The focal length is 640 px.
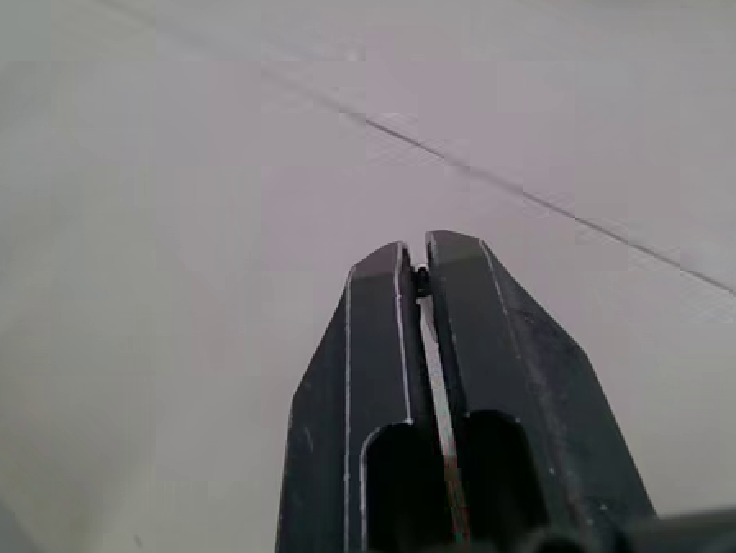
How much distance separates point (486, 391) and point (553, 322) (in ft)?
0.046

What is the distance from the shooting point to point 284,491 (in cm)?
6.4

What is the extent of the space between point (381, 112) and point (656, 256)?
0.122 m

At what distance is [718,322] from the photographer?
0.198 meters

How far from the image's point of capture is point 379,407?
6.6 centimetres

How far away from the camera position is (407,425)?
64mm

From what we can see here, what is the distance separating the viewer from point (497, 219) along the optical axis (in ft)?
0.741

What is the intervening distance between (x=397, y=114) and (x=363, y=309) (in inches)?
7.88

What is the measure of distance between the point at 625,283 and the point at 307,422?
16.7 cm

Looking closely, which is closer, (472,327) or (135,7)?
(472,327)

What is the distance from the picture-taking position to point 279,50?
0.294 meters

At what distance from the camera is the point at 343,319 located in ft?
0.254

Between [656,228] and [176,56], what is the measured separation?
22.0cm

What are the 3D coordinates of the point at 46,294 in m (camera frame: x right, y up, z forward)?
(-0.104, -0.006, 0.206)

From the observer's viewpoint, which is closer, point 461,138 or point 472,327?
point 472,327

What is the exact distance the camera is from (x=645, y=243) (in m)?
0.218

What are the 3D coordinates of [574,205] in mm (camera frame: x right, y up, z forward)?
(75, 25, 230)

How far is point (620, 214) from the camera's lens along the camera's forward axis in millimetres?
227

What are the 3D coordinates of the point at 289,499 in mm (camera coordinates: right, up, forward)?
(-8, -21, 63)
